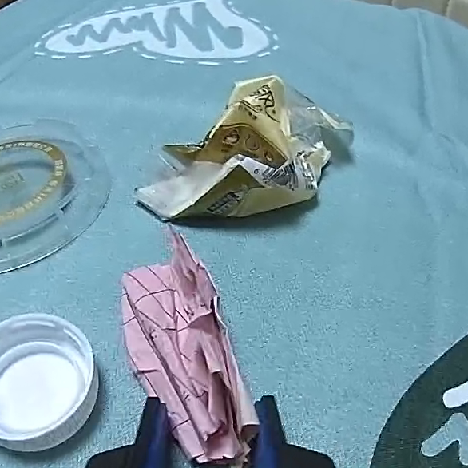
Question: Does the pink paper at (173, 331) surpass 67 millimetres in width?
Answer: No

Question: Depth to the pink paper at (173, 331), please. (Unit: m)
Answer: 0.143 metres

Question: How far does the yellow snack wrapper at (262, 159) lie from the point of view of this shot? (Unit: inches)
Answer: 6.5 inches

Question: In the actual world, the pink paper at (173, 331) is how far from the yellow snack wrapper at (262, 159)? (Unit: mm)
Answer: 69 millimetres

